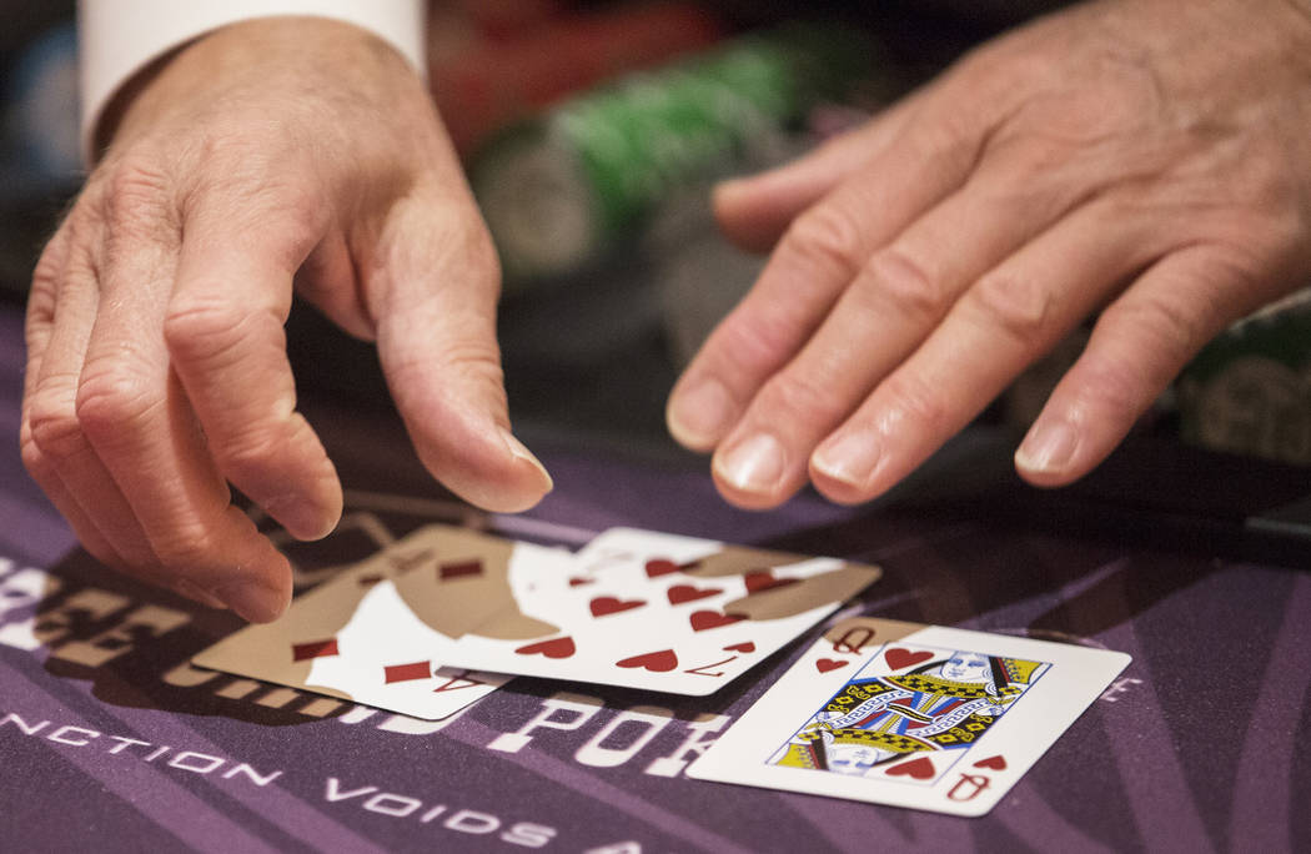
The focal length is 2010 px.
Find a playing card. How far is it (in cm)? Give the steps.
Pixel: (662, 612)
Opposite edges: (453, 643), (874, 576)
Span in the image = sqrt((874 - 453)**2 + (643 - 576)**2) = 426 px
Actual span ~ 10.1 cm
Depth = focal length * actual span / span in the image = 2010 * 10.1 / 426 = 47.7 cm
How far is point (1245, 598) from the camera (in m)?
0.472
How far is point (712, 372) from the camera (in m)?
0.536
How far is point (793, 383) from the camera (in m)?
0.504
